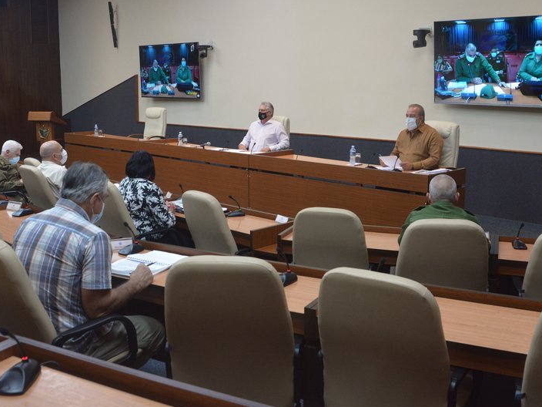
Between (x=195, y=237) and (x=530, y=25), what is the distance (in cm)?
455

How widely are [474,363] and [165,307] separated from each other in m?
1.11

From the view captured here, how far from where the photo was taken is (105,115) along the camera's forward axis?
12592 mm

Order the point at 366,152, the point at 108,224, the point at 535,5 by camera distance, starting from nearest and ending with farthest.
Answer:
the point at 108,224
the point at 535,5
the point at 366,152

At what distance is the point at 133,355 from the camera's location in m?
2.65

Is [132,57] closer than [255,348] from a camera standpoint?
No

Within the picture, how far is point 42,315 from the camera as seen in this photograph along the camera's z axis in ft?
7.67

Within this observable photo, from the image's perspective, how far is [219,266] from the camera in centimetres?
210

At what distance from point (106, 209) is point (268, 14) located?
19.6 feet

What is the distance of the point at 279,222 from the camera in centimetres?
447

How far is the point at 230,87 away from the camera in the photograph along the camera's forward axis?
10121mm

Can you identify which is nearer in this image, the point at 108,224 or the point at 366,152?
the point at 108,224

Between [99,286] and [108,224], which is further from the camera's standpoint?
[108,224]

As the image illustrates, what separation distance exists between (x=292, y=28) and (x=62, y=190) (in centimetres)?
705

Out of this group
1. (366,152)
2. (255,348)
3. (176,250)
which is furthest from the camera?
(366,152)

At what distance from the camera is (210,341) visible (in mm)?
2270

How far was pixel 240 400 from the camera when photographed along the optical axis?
151cm

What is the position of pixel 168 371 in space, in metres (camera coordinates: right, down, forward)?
(-0.41, 0.67, 2.49)

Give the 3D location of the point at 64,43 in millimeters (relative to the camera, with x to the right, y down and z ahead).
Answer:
(-4391, -3394, 13263)

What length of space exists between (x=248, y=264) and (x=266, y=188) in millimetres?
4585

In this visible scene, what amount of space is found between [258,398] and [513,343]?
36.7 inches

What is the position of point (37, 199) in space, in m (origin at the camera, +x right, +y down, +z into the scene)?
(-2.07, -0.04, 5.52)

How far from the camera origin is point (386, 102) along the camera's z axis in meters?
8.13
